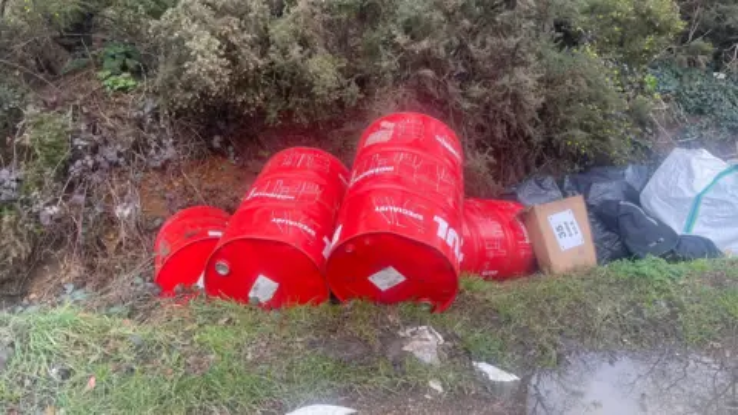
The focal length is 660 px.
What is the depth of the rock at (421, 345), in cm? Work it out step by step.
Edge pixels: (402, 342), (444, 342)
Physical size ≈ 20.4 cm
Size in the image = 444 - 402 = 42 px
Distance = focal length × physical size / size in the image = 660 × 20.4 / 42 = 320.6 cm
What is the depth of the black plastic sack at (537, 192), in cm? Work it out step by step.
Edge pixels: (515, 196), (557, 183)
Physical size ≈ 32.3 cm
Size in the image = √((557 - 515)² + (196 - 183)²) = 44 px
Distance = focal length × physical size / size in the image = 660 × 32.3 / 44 = 484.5 cm
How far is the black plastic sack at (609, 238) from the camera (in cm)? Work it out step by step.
Edge pixels: (590, 210), (600, 264)
Physical size ≈ 36.6 cm
Size in the image = √((600 - 590)² + (264 - 210)²) = 55 px
Distance = focal length × physical size / size in the image = 660 × 36.6 / 55 = 439.2 cm
